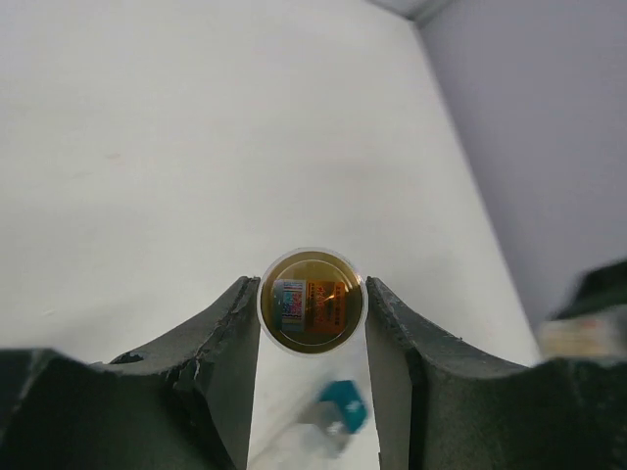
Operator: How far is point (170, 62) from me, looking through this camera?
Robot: 34.8 centimetres
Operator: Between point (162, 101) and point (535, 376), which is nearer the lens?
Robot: Point (535, 376)
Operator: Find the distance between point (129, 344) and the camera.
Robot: 25.7 centimetres
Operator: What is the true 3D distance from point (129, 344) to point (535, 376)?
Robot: 26.8 centimetres
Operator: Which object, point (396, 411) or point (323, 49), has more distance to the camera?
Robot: Point (323, 49)
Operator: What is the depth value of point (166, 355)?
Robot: 7.3 centimetres
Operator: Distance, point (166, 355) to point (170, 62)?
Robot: 34.7 centimetres
